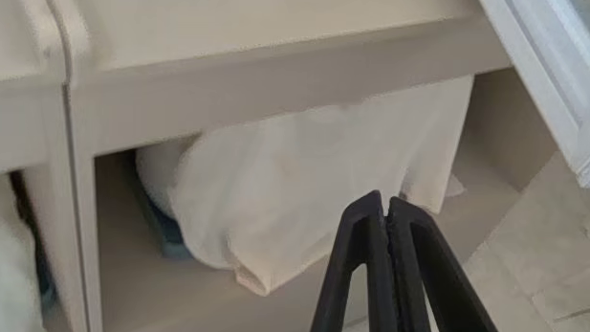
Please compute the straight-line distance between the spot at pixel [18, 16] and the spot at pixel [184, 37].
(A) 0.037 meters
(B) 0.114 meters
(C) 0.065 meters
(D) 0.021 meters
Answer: (B) 0.114 meters
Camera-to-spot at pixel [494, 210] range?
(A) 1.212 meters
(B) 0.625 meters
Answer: (A) 1.212 meters
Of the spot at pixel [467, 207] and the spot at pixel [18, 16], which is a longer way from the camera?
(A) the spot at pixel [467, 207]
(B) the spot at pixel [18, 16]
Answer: (A) the spot at pixel [467, 207]
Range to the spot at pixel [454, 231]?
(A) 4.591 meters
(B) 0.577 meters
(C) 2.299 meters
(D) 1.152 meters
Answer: (D) 1.152 meters
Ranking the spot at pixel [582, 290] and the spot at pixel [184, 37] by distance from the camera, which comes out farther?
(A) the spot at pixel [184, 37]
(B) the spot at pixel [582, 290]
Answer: (B) the spot at pixel [582, 290]
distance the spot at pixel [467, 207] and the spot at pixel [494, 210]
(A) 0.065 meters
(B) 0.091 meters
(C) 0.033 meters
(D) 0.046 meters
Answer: (B) 0.091 meters
